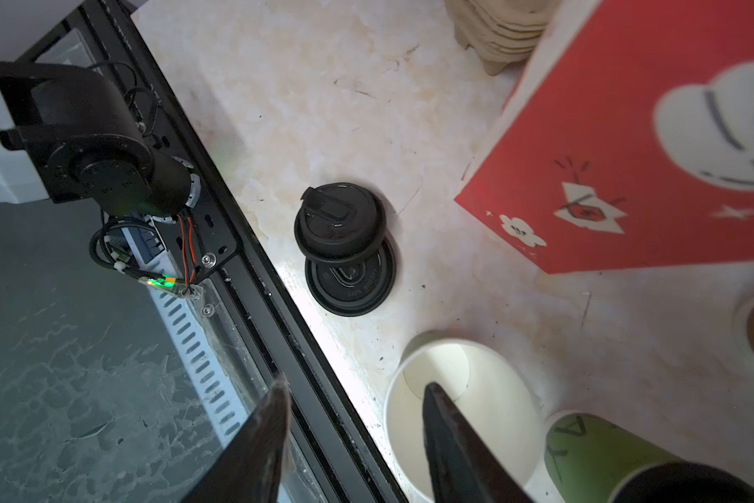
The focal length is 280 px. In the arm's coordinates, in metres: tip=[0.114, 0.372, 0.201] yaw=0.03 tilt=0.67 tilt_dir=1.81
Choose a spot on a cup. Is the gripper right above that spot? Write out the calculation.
Cup: at (463, 378)
Where the gripper would land: (382, 329)
Offset right in the image ≈ 0.075 m
Offset up in the image ≈ -0.040 m
Image right, in the arm's axes = (cos(yaw), sin(yaw)) = (cos(0.03), sin(0.03)) = (1.000, 0.030)
Image up, in the arm's axes = (-sin(yaw), cos(yaw)) = (-0.030, 1.000)
Move = offset right × image right + offset up × image up = 0.075 × (1.000, 0.030) + (-0.040) × (-0.030, 1.000) = (0.076, -0.038) m
Goal = tip + move = (0.114, 0.372) + (0.076, -0.038) = (0.190, 0.334) m
Length of the move = √(0.076² + (-0.038)²) = 0.085 m
Lined up (within 0.02 m)? 0.085 ≥ 0.02, so no
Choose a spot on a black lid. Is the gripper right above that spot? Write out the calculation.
Black lid: at (672, 483)
Where the gripper would land: (382, 329)
Offset right in the image ≈ 0.152 m
Offset up in the image ≈ -0.057 m
Image right, in the arm's axes = (cos(yaw), sin(yaw)) = (cos(0.03), sin(0.03)) = (1.000, 0.030)
Image up, in the arm's axes = (-sin(yaw), cos(yaw)) = (-0.030, 1.000)
Move = offset right × image right + offset up × image up = 0.152 × (1.000, 0.030) + (-0.057) × (-0.030, 1.000) = (0.154, -0.052) m
Goal = tip + move = (0.114, 0.372) + (0.154, -0.052) = (0.268, 0.320) m
Length of the move = √(0.154² + (-0.052)²) = 0.163 m
Lined up (within 0.02 m)? 0.163 ≥ 0.02, so no
